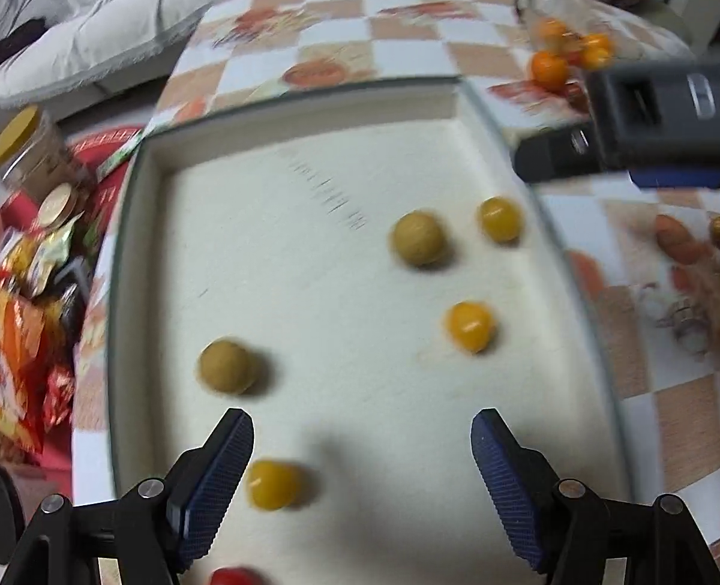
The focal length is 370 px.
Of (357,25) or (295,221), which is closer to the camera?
(295,221)

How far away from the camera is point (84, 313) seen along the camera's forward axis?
0.332 metres

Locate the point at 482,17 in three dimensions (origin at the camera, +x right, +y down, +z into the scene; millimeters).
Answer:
(133, -307, 309)

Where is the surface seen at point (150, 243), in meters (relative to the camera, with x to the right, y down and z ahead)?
(-0.123, -0.030, 0.193)

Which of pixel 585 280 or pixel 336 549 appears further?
pixel 585 280

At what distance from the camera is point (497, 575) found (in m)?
0.119

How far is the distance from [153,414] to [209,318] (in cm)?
5.6

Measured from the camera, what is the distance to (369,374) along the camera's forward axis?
0.159 m

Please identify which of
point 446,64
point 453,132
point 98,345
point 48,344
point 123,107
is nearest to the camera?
point 98,345

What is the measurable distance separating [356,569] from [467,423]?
81 millimetres

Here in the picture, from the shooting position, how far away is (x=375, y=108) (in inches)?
8.45

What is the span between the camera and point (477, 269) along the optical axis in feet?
0.588

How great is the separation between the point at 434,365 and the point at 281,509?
9.3 centimetres

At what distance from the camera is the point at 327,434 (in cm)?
14.9

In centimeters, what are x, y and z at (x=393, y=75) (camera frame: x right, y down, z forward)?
(2.6, -17.2, 25.5)

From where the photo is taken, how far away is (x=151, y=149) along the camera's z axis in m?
0.202

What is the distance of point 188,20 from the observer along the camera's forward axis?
0.765 m

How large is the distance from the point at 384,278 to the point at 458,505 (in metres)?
0.110

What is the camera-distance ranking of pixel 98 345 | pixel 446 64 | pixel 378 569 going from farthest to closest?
pixel 446 64, pixel 98 345, pixel 378 569

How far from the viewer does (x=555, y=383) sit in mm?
154

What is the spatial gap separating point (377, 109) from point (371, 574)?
0.253 metres

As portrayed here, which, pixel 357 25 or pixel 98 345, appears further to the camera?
pixel 357 25

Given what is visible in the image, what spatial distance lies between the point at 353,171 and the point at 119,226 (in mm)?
135
